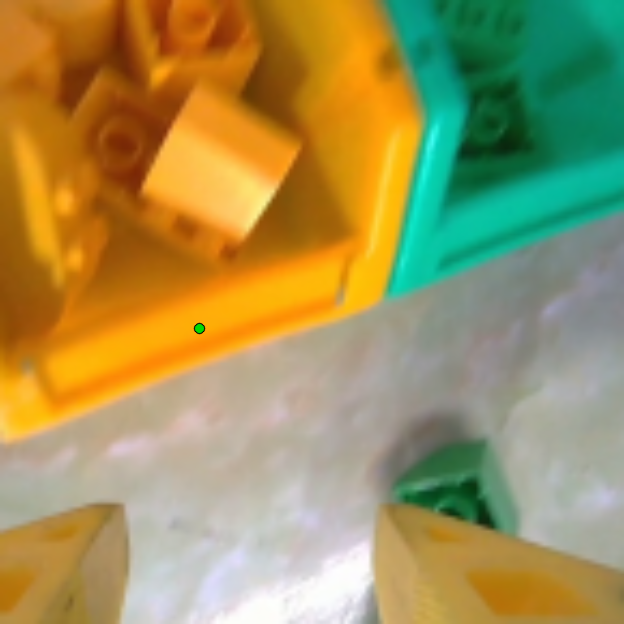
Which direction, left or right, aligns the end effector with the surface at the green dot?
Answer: left
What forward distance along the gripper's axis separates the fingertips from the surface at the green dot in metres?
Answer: 0.068
